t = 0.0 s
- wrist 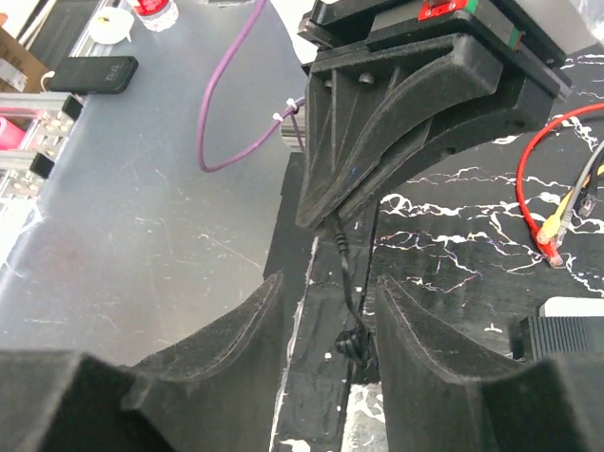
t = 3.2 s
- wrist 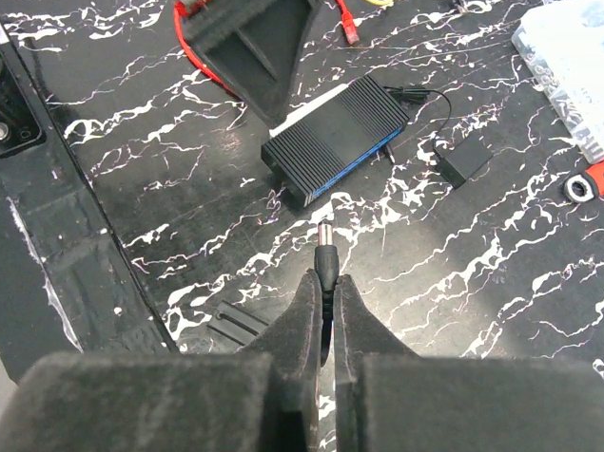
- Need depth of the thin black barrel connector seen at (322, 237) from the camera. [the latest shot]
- 5.7 inches
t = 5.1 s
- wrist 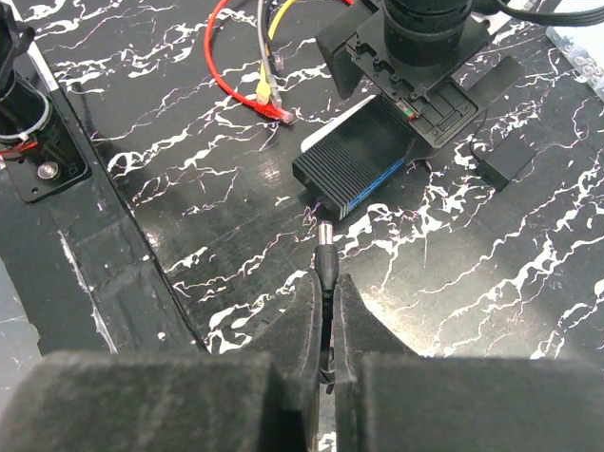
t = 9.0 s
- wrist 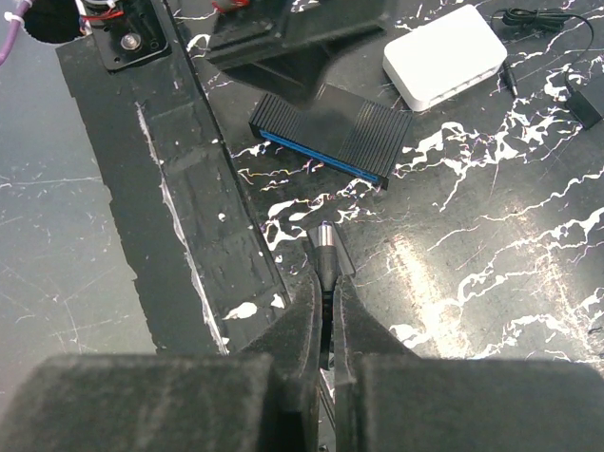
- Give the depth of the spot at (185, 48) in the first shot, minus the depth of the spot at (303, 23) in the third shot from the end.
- 18.6 inches
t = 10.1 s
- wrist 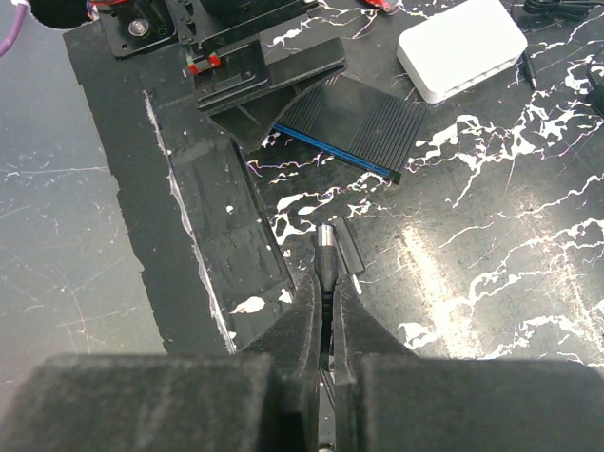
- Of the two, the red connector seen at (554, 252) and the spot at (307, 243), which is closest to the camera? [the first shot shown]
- the red connector seen at (554, 252)
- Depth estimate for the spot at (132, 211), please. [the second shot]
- 16.1 inches
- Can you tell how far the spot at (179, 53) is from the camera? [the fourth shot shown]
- 17.4 inches
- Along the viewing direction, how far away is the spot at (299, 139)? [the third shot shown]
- 17.6 inches
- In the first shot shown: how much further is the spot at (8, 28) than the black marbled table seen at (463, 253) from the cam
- 65.9 inches
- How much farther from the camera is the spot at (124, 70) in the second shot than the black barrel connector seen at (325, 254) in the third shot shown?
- 12.5 inches
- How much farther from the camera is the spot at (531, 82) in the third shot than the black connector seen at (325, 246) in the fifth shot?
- 12.5 inches
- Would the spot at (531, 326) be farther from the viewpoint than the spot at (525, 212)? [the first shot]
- nope
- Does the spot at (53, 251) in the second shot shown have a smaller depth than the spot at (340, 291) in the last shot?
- nope
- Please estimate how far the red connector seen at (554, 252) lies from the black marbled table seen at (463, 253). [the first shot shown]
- 3.4 inches
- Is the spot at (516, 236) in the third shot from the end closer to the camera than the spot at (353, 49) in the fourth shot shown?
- nope
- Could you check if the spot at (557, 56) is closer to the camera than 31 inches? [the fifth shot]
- yep
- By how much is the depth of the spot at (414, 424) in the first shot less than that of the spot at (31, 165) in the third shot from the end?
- 14.7 inches
